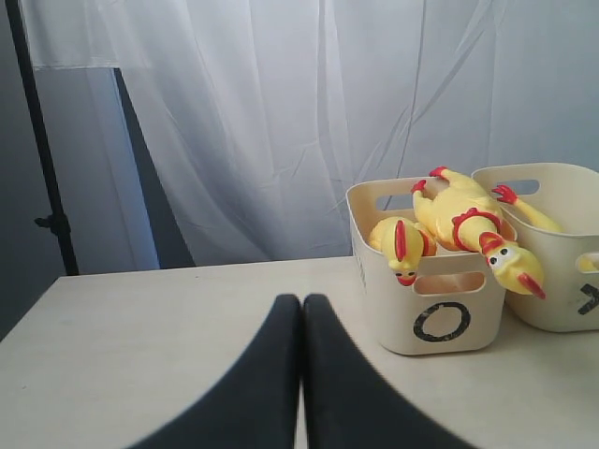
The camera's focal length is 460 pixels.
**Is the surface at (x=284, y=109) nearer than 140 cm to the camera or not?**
yes

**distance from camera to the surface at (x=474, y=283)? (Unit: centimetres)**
53.3 cm

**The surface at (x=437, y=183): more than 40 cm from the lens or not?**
yes

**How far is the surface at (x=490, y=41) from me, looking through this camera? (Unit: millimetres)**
791 mm

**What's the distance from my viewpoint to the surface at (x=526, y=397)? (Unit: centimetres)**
49.9 cm

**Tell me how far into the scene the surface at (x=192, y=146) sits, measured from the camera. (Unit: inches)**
37.4 in

